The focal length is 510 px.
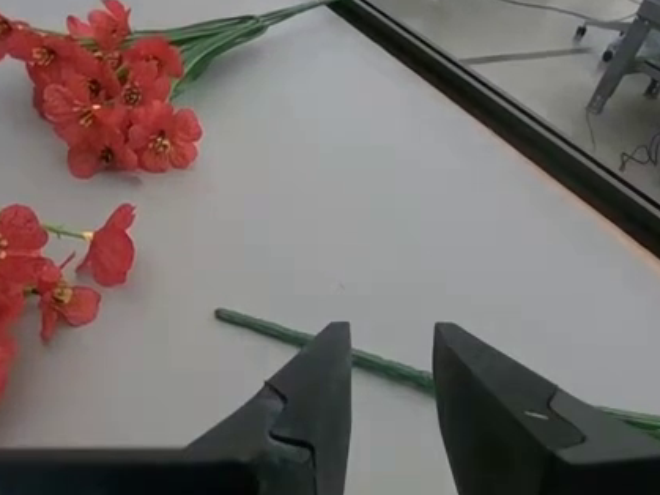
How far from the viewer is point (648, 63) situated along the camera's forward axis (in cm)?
248.1

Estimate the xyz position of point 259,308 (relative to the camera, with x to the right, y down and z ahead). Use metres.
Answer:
(-0.028, 0.024, 0.204)

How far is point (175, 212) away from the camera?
0.237 m

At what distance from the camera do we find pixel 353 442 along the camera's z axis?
0.554 feet

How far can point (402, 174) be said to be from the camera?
28.9 centimetres

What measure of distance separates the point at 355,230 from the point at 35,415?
14.9cm

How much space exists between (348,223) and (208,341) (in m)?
0.094

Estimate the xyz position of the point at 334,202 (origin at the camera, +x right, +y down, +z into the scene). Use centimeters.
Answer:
(0.3, -2.3, 26.0)

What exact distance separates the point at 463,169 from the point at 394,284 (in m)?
0.113

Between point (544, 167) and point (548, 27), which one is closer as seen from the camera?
point (544, 167)

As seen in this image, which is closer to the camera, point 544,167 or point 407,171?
point 407,171

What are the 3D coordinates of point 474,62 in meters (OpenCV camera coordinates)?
(0.766, -0.976, 2.666)

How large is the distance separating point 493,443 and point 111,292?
16.8cm

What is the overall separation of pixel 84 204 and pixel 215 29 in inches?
6.37

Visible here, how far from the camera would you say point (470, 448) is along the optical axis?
81mm

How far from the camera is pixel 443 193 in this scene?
28.2 centimetres

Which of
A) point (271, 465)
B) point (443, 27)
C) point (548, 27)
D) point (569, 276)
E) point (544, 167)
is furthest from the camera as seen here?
point (548, 27)

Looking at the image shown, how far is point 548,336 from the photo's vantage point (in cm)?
21.7

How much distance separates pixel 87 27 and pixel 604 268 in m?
0.304

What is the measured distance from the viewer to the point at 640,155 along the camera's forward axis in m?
2.240

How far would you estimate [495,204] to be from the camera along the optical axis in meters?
0.283

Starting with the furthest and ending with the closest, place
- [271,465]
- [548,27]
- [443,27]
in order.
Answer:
1. [548,27]
2. [443,27]
3. [271,465]
